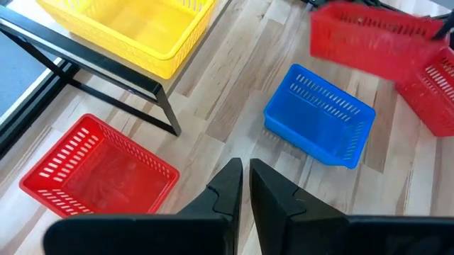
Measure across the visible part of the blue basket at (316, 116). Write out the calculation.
True size ≈ 11.6 cm
Edge pixels: (302, 149), (340, 89)
Apparent size = √((340 − 302)² + (149 − 89)²) = 71 px
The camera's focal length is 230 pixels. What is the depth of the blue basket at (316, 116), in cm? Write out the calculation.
Distance = focal length × true size ÷ apparent size = 230 × 11.6 ÷ 71 = 37.6 cm
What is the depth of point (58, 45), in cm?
19.8
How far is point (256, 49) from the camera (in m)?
0.448
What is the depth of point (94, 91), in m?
0.374
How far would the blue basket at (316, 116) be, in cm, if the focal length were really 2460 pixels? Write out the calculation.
Distance = focal length × true size ÷ apparent size = 2460 × 11.6 ÷ 71 = 401.9 cm
